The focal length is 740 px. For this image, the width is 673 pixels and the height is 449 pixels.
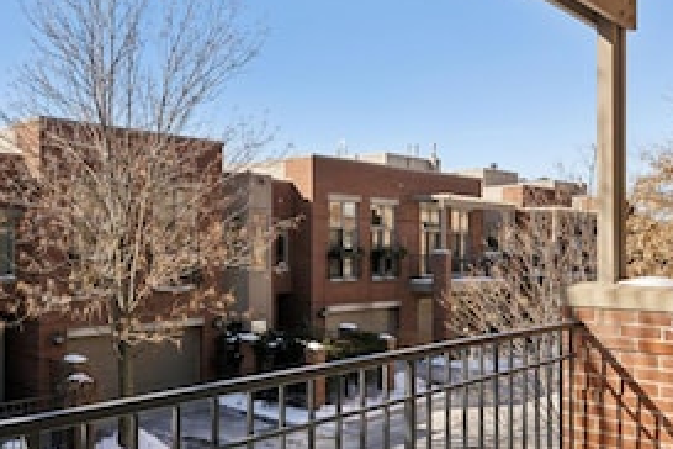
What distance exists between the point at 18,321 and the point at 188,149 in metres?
4.18

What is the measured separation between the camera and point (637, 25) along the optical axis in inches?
158

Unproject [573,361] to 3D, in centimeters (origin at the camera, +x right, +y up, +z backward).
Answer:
(112, -67, -385)

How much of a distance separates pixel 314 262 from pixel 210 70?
7.60 m

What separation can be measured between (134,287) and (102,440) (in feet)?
8.90

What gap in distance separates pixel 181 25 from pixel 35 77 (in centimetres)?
245

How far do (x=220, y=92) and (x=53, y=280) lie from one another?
4293 millimetres

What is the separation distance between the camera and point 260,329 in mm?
16808

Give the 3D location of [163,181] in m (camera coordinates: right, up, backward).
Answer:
(-2.77, 0.69, -11.40)

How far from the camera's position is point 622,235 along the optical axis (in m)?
4.03

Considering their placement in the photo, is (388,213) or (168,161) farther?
(388,213)

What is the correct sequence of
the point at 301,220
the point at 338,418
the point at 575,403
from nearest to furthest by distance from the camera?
1. the point at 338,418
2. the point at 575,403
3. the point at 301,220

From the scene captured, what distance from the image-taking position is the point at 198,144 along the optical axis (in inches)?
519

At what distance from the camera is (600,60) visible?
3.98 meters

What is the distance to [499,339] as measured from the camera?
316cm

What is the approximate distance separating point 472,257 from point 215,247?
12.3 m

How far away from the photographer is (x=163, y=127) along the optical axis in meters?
11.5

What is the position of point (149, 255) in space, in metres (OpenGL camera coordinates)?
(-3.06, -0.49, -11.58)

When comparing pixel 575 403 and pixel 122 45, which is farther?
pixel 122 45

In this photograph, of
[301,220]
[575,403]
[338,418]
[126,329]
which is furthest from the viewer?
[301,220]

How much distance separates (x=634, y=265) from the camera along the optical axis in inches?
617

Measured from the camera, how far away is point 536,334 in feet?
11.3

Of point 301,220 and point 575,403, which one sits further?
point 301,220
